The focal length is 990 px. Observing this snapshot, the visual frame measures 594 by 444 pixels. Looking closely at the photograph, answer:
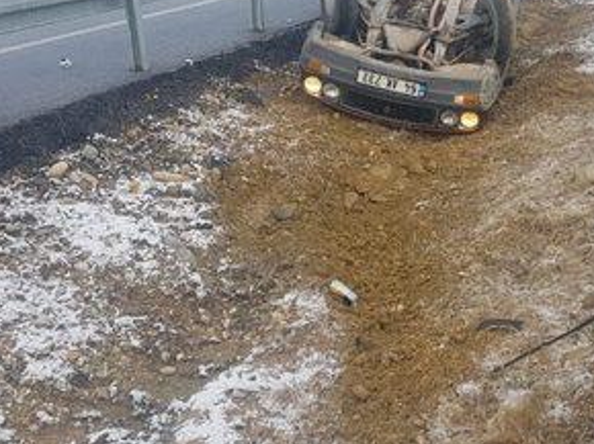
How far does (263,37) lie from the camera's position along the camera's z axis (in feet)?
32.4

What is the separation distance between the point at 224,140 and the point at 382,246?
1.83 m

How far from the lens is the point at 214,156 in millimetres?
6921

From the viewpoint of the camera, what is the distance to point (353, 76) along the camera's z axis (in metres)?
7.82

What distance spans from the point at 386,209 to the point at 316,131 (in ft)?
4.87

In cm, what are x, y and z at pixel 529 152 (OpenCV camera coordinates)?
(171, -51, 713)

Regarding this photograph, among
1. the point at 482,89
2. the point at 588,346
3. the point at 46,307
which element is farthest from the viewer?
the point at 482,89

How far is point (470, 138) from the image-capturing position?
7754mm

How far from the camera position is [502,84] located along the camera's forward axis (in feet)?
27.5

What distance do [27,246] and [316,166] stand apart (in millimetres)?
2478

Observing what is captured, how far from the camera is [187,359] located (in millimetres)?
4806

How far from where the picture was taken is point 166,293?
17.2ft

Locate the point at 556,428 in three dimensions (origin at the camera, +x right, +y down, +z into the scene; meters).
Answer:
(0.93, 0.74, 3.56)

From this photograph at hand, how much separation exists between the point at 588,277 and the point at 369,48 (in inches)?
150

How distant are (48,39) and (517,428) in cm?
765

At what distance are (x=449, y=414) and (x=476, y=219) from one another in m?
2.32

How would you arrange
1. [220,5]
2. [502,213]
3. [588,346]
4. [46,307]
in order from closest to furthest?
[588,346]
[46,307]
[502,213]
[220,5]

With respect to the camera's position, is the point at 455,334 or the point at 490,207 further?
the point at 490,207

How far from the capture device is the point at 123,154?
657cm

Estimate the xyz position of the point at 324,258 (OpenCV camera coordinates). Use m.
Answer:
(0.16, 0.21, 5.76)

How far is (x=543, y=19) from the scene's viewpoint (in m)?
12.4

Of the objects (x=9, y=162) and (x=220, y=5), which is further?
(x=220, y=5)

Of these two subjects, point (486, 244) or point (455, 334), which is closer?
point (455, 334)
